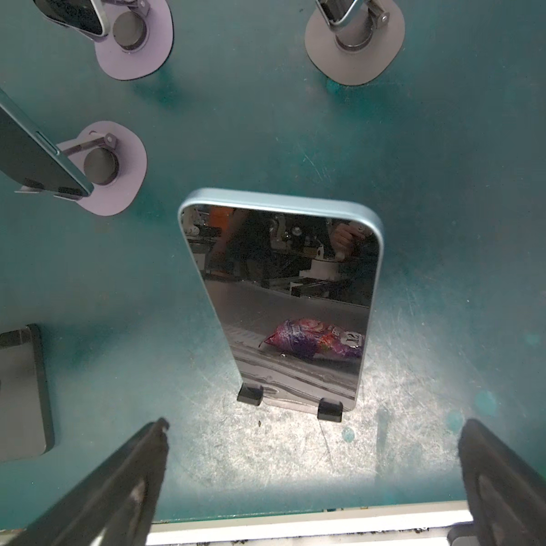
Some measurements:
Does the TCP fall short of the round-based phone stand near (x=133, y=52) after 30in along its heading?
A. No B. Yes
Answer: A
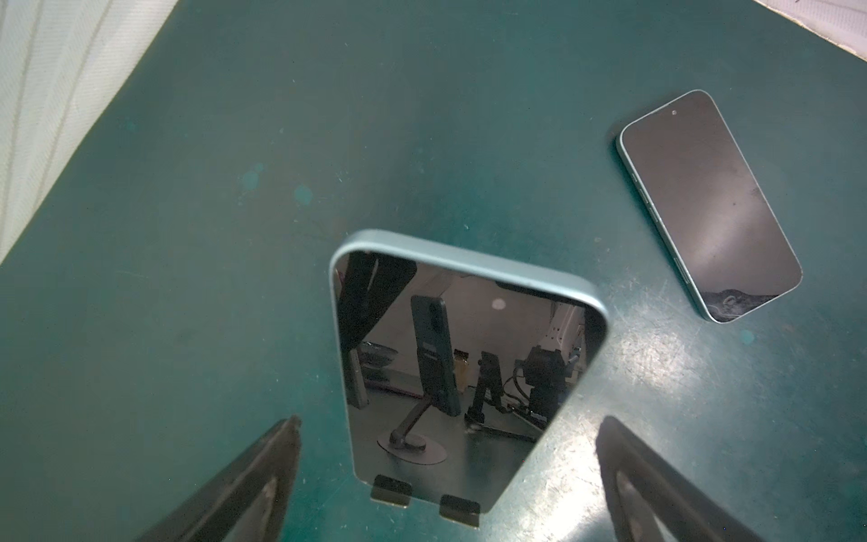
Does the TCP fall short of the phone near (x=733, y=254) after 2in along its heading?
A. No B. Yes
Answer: B
